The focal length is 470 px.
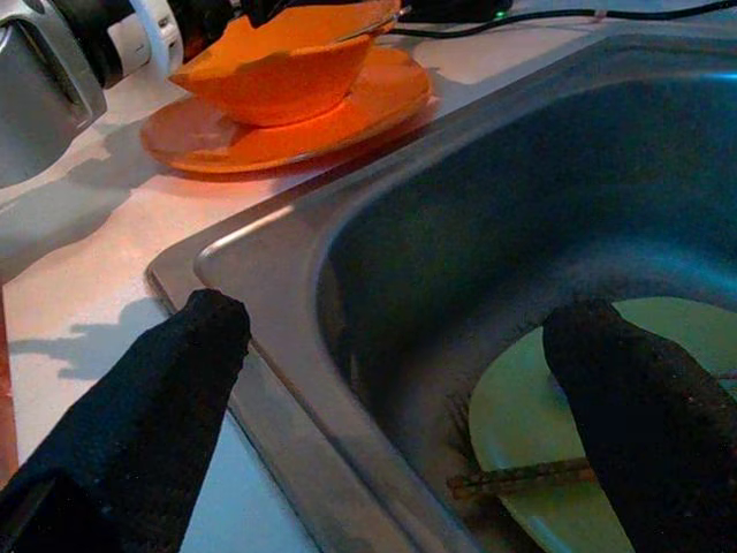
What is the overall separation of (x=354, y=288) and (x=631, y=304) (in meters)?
0.24

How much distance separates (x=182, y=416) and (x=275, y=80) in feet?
0.89

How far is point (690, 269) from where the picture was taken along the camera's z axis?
0.36 m

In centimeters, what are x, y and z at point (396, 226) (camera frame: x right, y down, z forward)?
(1.8, -2.7, 27.8)

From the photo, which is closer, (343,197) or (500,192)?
(343,197)

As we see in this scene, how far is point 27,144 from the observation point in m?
0.21

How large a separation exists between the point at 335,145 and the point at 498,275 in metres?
0.16

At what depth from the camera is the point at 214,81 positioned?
297mm

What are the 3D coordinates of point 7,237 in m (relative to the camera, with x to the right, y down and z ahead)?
(-0.237, -0.022, 0.304)

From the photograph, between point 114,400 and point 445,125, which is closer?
point 114,400

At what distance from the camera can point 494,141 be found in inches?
12.08

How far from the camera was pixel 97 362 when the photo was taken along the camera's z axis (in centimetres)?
19.5

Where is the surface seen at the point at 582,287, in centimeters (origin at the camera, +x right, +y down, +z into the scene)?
(17.7, 1.4, 37.9)

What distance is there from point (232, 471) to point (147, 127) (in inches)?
12.59

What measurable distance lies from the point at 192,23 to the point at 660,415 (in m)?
0.27

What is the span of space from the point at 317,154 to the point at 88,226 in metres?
0.15

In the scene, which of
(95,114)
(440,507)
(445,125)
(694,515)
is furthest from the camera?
(445,125)

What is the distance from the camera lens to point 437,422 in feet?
1.02

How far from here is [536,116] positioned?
31.8 centimetres

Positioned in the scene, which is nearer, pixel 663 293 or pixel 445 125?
pixel 445 125

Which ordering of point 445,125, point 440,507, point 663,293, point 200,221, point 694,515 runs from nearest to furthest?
point 694,515
point 440,507
point 200,221
point 445,125
point 663,293

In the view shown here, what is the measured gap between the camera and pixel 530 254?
14.49 inches

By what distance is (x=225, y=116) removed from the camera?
0.38m
